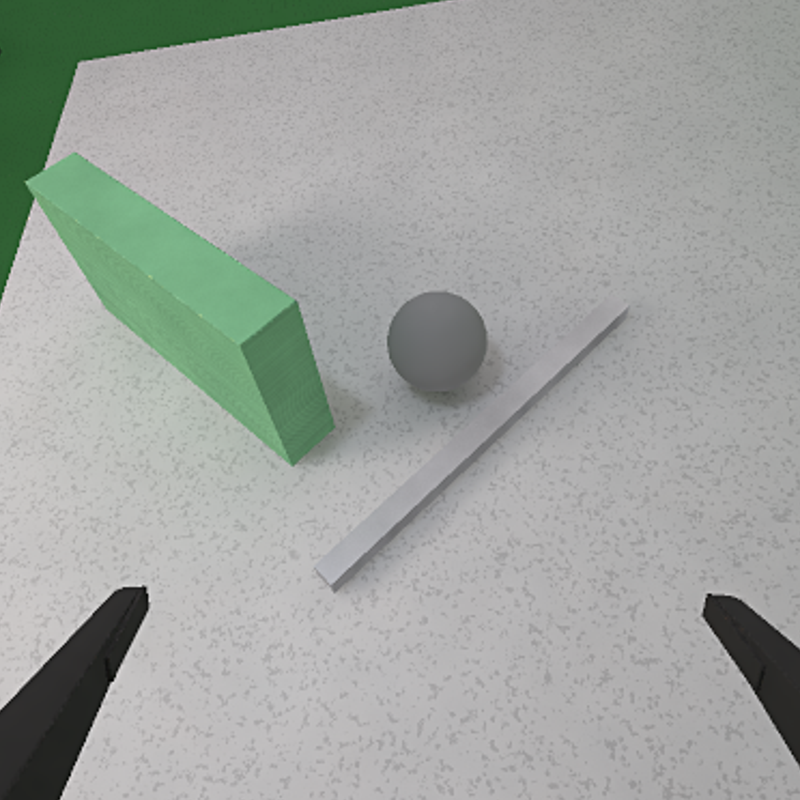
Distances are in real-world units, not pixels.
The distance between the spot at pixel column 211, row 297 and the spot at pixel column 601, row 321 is 266 mm.
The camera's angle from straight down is 36°.
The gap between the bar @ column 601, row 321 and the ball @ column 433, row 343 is 21 mm.
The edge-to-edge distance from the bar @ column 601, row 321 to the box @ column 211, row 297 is 69 mm.
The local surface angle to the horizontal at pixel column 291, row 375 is 90°.
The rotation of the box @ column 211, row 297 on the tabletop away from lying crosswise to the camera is 43°.
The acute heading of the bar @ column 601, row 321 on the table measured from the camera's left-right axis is 45°.
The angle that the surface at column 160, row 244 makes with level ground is 0°.
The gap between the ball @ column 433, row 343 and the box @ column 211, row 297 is 51 mm.
